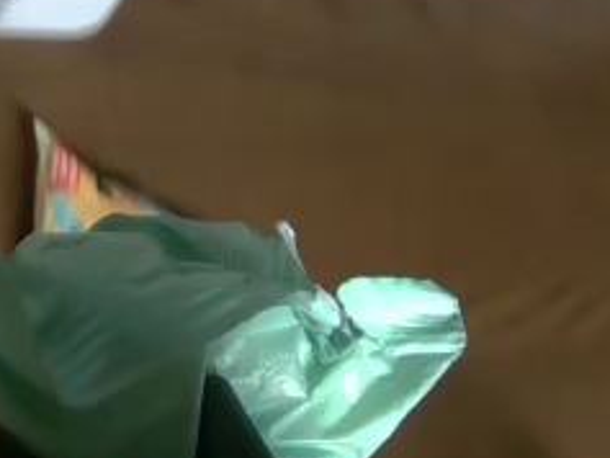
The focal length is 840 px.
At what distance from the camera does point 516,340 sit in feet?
2.116

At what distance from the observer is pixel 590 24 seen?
831 mm

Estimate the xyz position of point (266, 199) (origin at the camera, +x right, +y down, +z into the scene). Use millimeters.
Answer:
(-26, -19, 538)

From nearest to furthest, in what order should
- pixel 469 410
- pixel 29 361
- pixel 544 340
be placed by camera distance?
pixel 29 361 → pixel 469 410 → pixel 544 340

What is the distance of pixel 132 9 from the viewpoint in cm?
50.9

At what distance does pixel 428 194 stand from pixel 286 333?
53.7 cm

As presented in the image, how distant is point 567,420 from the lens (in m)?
0.655

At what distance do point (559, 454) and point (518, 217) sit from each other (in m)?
0.168

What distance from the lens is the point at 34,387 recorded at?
0.083 m

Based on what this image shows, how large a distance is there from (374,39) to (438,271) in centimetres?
17.4

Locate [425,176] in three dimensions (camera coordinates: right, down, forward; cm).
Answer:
(8.2, -3.9, 63.4)

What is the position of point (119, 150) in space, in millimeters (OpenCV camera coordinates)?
(-107, -45, 477)

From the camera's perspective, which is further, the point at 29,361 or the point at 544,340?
the point at 544,340

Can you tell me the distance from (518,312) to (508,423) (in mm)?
81

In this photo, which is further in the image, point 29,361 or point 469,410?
point 469,410

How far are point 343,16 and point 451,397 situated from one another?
273mm

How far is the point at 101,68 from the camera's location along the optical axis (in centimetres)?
48.3

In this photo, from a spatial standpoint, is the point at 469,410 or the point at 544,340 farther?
the point at 544,340

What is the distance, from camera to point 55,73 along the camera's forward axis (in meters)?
0.462

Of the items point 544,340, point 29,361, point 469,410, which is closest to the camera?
point 29,361

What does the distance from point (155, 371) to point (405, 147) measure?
55.4cm

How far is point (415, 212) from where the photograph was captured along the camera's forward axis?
618mm

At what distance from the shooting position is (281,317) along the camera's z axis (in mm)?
101
